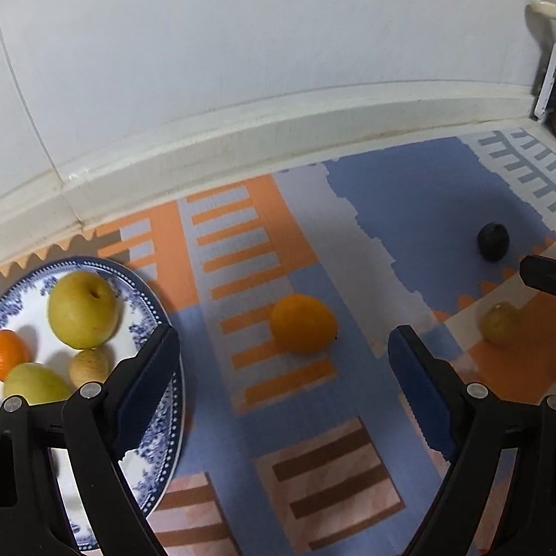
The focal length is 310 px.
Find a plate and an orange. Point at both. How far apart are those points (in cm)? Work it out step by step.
Plate: pixel (147, 466), depth ≈ 11.5 cm
Orange: pixel (302, 322), depth ≈ 15.6 cm
Gap across the image ≈ 10.8 cm
Depth gap = 15.6 − 11.5 = 4.1 cm
Total distance = √(gap across the image² + depth gap²) = √(10.8² + 4.1²) = 11.6 cm
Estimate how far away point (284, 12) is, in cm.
20.1
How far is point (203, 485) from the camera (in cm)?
11.9
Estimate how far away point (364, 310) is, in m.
0.185
